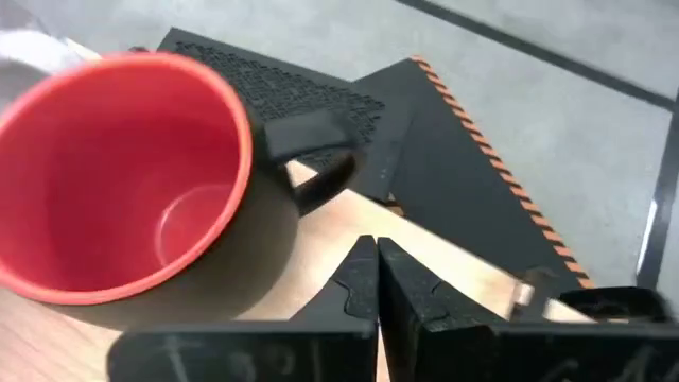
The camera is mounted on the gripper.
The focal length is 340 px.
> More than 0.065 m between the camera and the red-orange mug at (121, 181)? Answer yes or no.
Yes.
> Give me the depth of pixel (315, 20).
Depth: 1.44 m.
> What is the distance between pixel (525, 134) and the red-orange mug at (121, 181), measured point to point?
The distance is about 1.40 m.
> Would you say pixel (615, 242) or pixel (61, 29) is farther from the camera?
Pixel (61, 29) is deeper.
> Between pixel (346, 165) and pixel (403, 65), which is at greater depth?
Pixel (403, 65) is the more distant one.
